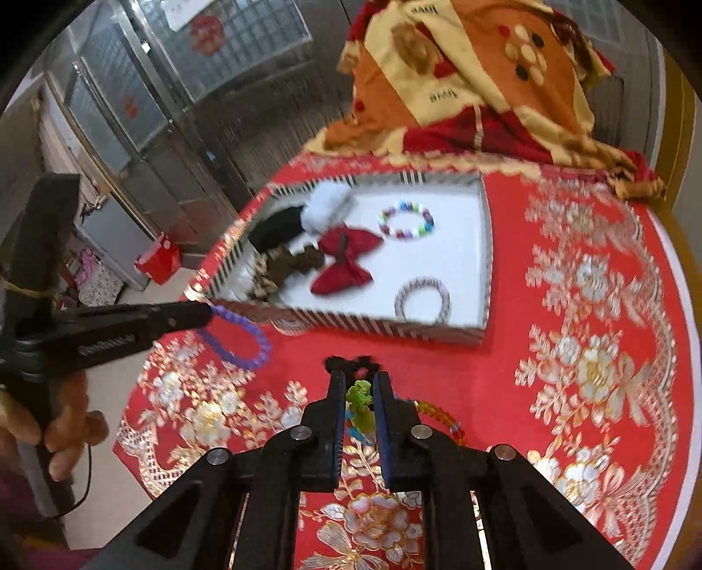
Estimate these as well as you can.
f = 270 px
3D distance between point x=286, y=197 and point x=265, y=170 (millimetres) ... 762
point x=265, y=170 depth estimate (millimetres) ... 1010
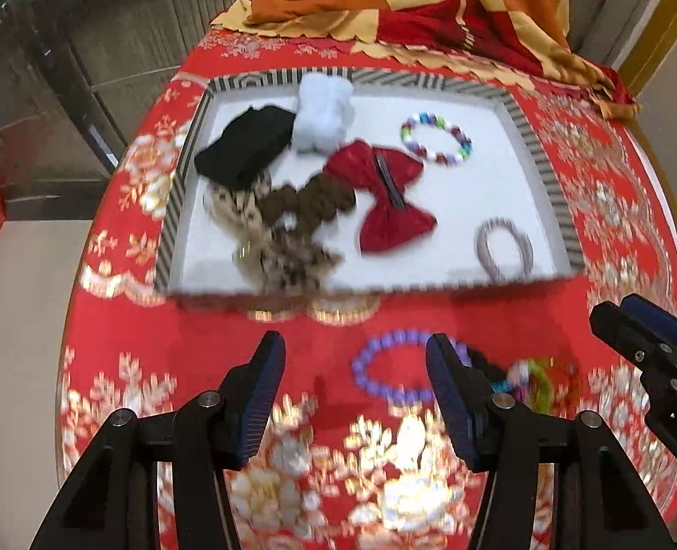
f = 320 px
3D distance between point x=602, y=404 and point x=93, y=167 (millimetres) ... 1605
point x=93, y=167 depth estimate (millimetres) ... 977
